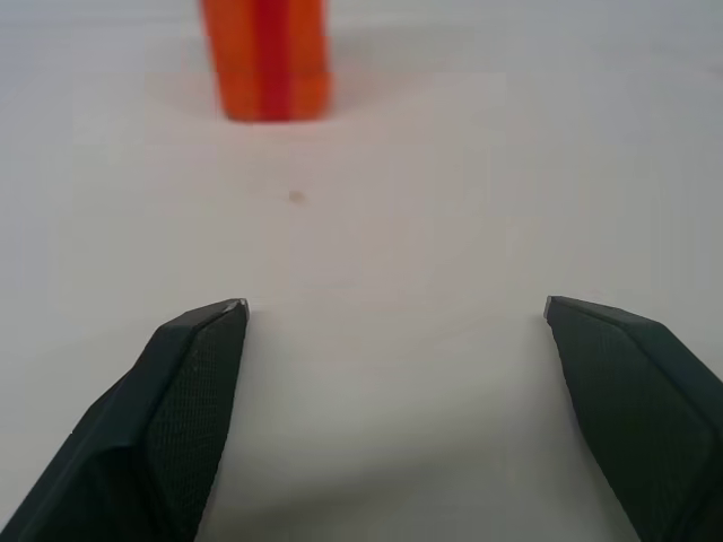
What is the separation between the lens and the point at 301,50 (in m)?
0.16

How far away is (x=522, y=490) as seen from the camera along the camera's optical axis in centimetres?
8.1

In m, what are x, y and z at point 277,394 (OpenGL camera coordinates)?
(-0.018, -0.025, -0.092)

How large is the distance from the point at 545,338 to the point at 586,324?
0.74 inches

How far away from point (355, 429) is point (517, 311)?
0.05 m

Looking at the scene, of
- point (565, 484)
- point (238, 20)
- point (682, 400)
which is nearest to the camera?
point (682, 400)

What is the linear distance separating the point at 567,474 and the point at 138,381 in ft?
0.25

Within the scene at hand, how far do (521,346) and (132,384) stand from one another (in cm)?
7.7

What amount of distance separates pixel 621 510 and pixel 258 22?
164 mm

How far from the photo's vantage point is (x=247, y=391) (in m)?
0.09

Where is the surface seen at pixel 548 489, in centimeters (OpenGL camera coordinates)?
(3.4, -4.0, -8.1)

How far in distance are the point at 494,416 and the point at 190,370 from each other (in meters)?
0.06

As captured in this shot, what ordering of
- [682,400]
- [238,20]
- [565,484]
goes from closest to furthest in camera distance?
[682,400], [565,484], [238,20]

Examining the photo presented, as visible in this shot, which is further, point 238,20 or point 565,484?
point 238,20

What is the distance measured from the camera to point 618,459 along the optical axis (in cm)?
7.1

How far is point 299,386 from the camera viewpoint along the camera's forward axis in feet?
0.31

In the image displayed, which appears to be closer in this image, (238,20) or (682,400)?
(682,400)

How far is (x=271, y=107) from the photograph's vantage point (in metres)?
0.17

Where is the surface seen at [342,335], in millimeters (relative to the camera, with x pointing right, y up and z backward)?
(-4, -14, -100)

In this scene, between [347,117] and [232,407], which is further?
[347,117]

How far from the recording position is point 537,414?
9.0 centimetres

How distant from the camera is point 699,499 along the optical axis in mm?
62

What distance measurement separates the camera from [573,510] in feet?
0.26
